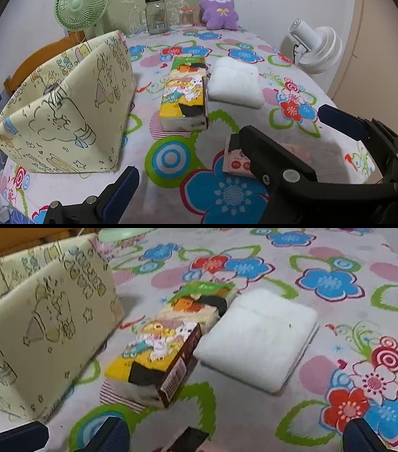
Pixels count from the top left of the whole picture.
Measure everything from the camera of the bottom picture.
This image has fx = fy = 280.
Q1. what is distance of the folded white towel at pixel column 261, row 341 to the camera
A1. Its depth is about 20 cm.

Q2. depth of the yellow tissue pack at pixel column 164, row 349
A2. Estimated at 20 cm.

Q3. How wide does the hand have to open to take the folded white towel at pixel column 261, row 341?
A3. My estimate is 7 cm.

